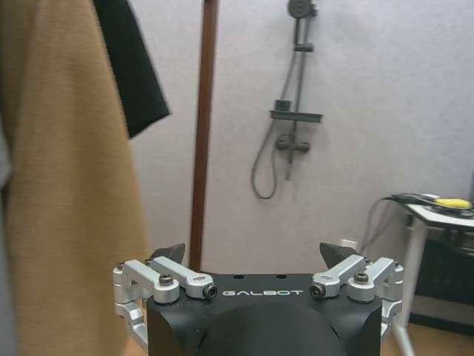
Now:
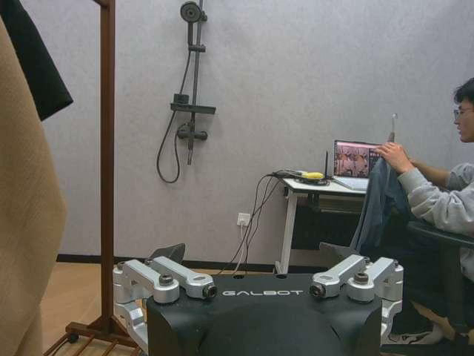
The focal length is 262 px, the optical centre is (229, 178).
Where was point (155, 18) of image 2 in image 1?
[258, 20]
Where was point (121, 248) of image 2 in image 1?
[209, 265]
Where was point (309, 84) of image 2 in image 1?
[450, 83]
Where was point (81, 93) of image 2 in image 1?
[181, 103]
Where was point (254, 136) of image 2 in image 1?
[368, 149]
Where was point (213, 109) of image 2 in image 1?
[319, 116]
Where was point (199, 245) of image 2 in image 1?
[293, 271]
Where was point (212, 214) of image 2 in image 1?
[310, 237]
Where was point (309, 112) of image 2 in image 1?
[446, 119]
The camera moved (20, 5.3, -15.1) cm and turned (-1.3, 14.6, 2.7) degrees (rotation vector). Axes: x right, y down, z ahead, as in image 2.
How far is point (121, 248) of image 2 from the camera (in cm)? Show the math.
Match in image 1: (209, 265)
Lens distortion: small
Without the rotation = (209, 265) rotated by (1.3, -14.6, -2.7) degrees = (144, 265)
Parallax in x = 144 - 121 = 23 px
Pixels from centre = 144 - 229 = -85 px
Depth = (focal length · move right - pixels from centre · move ahead) / parallax = (262 · 20 - (-85) · (-15.1)) / 23 = (5240 - 1283.5) / 23 = 3956.5 / 23 = 172.0 cm
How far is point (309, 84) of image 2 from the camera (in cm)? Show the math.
Match in image 1: (450, 83)
Lens distortion: small
Without the rotation = (450, 83) rotated by (1.3, -14.6, -2.7) degrees = (352, 84)
Parallax in x = 352 - 309 = 43 px
Pixels from centre = 352 - 229 = 123 px
Depth = (focal length · move right - pixels from centre · move ahead) / parallax = (262 · 20 - 123 · (-15.1)) / 43 = (5240 - (-1857.3)) / 43 = 7097.3 / 43 = 165.1 cm
